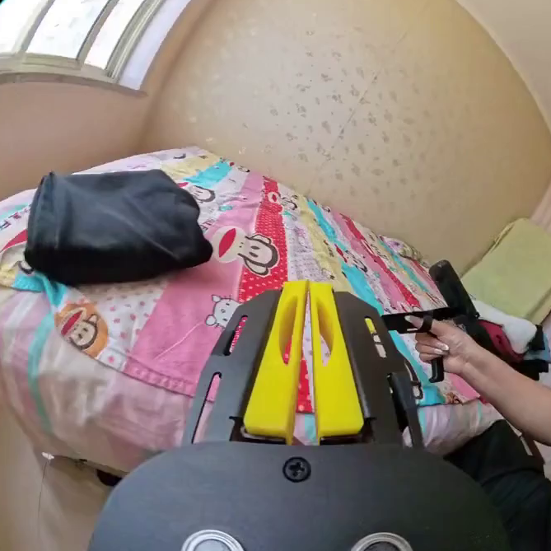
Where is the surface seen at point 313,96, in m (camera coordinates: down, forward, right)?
(-1.162, 1.247, 0.206)

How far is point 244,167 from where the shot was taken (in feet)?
4.869

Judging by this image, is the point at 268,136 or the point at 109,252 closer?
the point at 109,252

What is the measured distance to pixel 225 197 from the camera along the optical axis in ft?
2.787

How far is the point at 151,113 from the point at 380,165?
1.629 m

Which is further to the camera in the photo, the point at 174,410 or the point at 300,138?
the point at 300,138

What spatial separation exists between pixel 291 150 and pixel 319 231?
76.5cm

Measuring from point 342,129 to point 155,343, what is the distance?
1.623 m

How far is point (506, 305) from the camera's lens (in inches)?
57.08

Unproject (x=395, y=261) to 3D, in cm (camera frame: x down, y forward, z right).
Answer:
(-9.6, 133.5, 75.2)

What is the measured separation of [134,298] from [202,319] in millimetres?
102

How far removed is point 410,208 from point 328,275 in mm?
1408

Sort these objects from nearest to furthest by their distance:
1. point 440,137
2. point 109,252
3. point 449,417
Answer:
point 109,252, point 449,417, point 440,137

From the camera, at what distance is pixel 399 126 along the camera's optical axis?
1.296 metres

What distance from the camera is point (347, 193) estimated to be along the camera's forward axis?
1.569 metres

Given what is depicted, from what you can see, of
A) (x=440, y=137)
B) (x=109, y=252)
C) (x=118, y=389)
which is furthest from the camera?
(x=440, y=137)

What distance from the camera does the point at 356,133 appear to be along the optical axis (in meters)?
1.354

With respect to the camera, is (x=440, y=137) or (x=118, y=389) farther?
(x=440, y=137)

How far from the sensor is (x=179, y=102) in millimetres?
1251

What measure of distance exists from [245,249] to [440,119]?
1.801 metres

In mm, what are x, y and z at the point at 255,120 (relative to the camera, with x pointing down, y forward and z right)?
(-1005, 1338, -154)

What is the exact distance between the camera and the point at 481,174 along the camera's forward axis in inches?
54.54

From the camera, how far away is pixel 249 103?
1.279 metres
